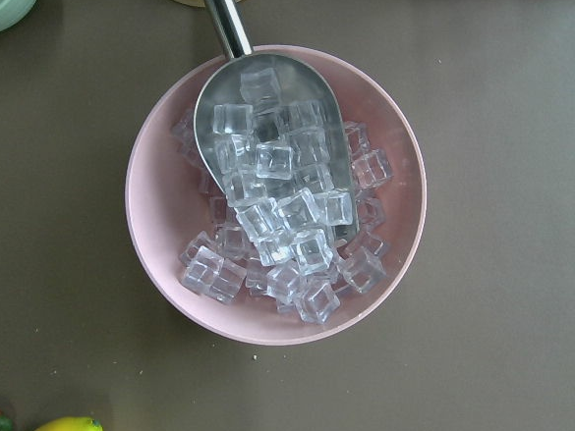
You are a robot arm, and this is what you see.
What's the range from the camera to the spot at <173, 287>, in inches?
roughly 12.2 in
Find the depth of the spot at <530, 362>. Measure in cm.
roughly 38.6 cm
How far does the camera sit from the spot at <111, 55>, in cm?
roughly 40.6 cm
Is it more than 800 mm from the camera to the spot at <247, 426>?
no
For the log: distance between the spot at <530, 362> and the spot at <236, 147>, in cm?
roughly 30.7 cm
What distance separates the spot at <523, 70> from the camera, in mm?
roughly 398 mm
